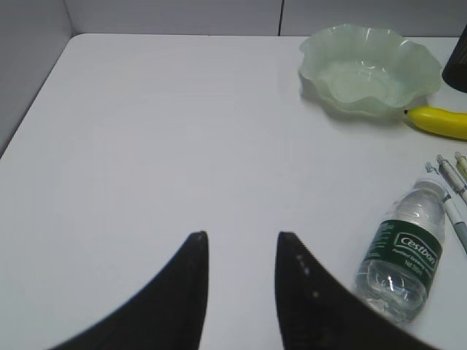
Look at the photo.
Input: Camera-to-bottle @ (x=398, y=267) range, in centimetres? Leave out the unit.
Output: 32.5
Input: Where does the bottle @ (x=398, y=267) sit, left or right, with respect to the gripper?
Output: right
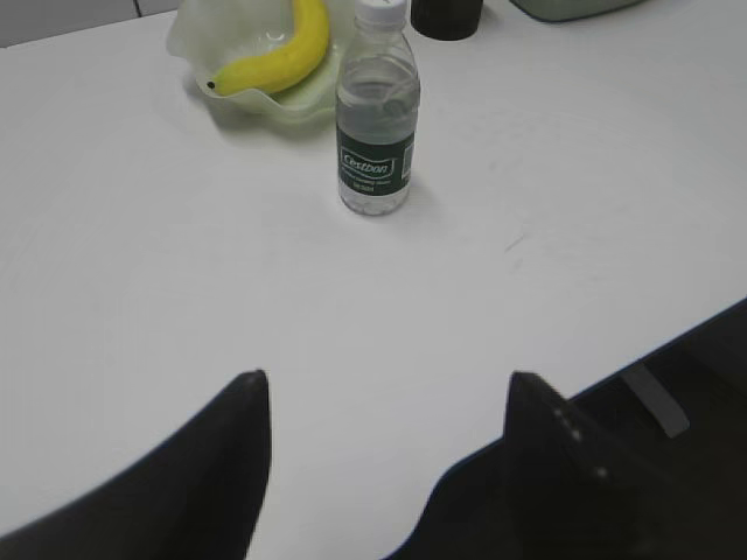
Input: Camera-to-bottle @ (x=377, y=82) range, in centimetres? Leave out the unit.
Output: 38.1
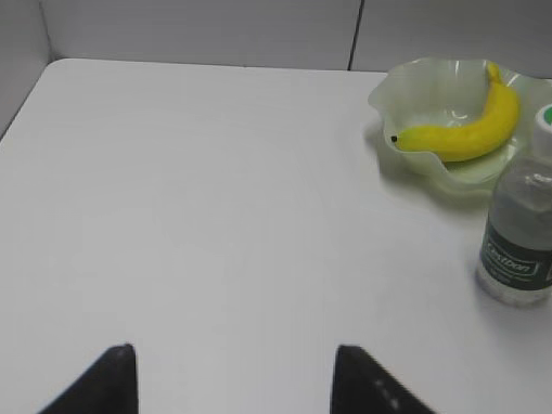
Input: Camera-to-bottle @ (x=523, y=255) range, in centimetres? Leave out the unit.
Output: 40.2
